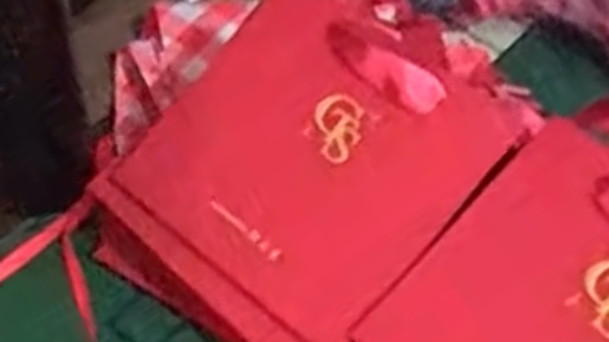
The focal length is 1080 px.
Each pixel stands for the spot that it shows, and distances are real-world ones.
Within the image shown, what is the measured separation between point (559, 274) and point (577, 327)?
24 millimetres

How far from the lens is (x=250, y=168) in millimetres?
518

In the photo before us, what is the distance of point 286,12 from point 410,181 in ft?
0.34

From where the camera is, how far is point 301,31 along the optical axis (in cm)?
52.7

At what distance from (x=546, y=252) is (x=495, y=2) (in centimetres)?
25.2

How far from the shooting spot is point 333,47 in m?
0.52

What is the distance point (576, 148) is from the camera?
0.50 meters

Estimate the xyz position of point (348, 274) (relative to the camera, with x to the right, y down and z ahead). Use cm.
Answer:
(2.0, 4.8, 50.5)

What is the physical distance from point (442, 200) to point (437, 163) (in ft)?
0.06

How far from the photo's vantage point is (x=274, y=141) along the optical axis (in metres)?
0.52

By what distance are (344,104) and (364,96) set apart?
0.034 ft

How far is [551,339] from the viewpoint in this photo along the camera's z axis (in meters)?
0.47

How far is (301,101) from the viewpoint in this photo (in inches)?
20.50

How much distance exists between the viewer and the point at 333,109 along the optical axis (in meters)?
0.52

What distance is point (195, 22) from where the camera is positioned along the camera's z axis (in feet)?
2.13

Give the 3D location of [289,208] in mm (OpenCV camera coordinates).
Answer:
(-7, 18, 514)

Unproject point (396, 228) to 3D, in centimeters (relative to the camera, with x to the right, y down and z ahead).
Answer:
(4.2, 2.7, 50.4)

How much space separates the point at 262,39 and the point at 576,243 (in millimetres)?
174
